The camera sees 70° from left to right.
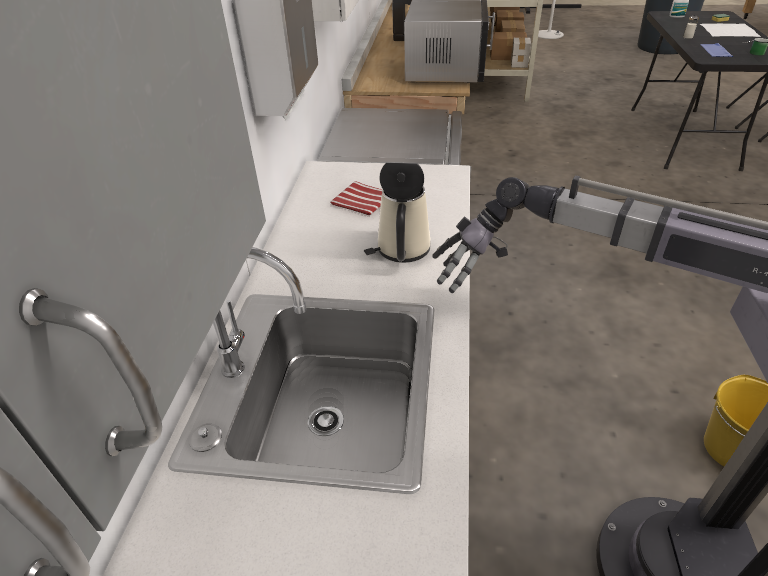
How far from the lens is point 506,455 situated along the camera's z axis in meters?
2.110

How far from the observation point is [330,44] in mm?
2377

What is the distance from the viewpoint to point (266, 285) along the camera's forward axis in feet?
4.978

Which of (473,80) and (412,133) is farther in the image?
(473,80)

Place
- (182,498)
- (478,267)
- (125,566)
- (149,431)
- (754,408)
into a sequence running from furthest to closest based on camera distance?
(478,267) → (754,408) → (182,498) → (125,566) → (149,431)

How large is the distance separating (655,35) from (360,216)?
5272 mm

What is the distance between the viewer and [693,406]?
2.257 metres

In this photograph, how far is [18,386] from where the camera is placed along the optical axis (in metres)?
0.296

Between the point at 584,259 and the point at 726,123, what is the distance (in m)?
2.343

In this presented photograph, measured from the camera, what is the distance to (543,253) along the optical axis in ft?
10.143

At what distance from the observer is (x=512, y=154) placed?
4029 mm

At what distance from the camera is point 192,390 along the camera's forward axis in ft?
4.056

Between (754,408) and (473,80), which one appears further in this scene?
(473,80)

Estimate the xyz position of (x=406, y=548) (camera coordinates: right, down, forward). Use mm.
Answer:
(39, 455, 950)

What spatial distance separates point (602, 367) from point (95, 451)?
7.839 ft

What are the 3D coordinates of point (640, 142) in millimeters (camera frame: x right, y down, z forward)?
(1937, -1099, 4110)

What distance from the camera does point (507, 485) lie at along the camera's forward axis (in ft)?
6.609

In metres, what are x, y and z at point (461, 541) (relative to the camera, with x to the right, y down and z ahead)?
(0.136, 0.446, 0.957)

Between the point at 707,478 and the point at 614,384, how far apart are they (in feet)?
1.611

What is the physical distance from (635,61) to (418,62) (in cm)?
389.8

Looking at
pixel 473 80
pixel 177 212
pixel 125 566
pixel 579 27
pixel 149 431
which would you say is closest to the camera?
pixel 149 431

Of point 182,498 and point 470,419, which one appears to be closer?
point 182,498

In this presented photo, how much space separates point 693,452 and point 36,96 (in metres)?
2.382
